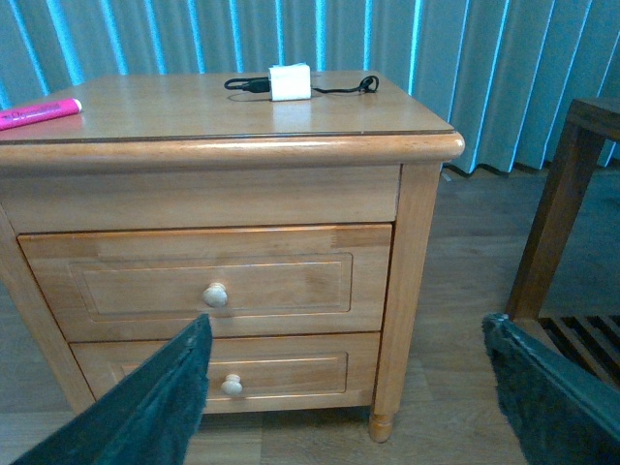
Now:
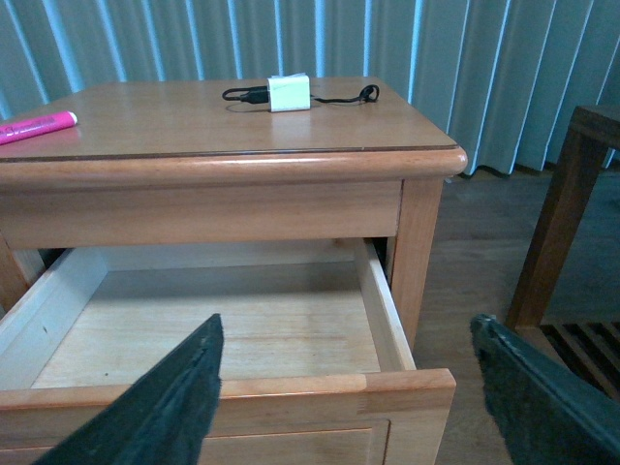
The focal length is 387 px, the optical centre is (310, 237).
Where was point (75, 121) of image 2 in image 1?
[79, 108]
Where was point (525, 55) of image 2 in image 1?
[525, 53]
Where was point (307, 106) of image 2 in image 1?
[308, 95]
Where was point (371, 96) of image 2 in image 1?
[371, 87]
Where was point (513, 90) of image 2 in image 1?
[513, 88]
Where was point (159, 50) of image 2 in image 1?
[160, 46]
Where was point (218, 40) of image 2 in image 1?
[219, 35]
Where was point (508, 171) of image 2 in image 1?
[507, 170]
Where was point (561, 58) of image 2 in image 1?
[560, 56]
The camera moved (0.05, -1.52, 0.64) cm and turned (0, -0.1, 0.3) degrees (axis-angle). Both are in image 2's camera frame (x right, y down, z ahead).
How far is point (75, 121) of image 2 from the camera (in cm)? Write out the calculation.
Same point in image 1: (79, 108)
Lens distortion: small
With the camera's turn undone = (79, 108) rotated by (0, 0.1, -0.3) degrees = (79, 109)
Disparity in y = 109 - 121 = -12 px
Pixels from centre = 109 - 237 = -128 px
Depth = (focal length * move down - pixels from centre * move ahead) / disparity = (387 * (-1.52) - (-128) * 0.64) / (-12) = (-588.24 - (-81.92)) / (-12) = -506.32 / (-12) = 42.2 cm
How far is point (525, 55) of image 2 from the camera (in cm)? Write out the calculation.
Same point in image 1: (525, 53)
Lens distortion: small
With the camera's turn undone = (525, 53) rotated by (0, 0.1, -0.3) degrees = (525, 52)
Disparity in y = 52 - 55 = -3 px, too small to triangulate
Depth ~ 135.1 cm
